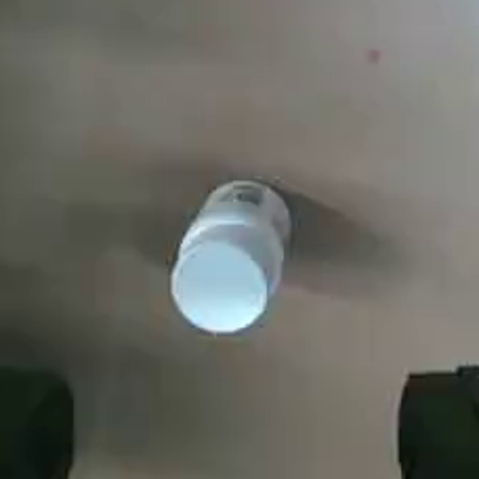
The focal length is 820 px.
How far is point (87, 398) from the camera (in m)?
0.326
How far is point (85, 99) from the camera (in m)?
0.295
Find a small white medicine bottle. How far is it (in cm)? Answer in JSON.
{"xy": [230, 255], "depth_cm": 24.4}
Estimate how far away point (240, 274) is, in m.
0.245
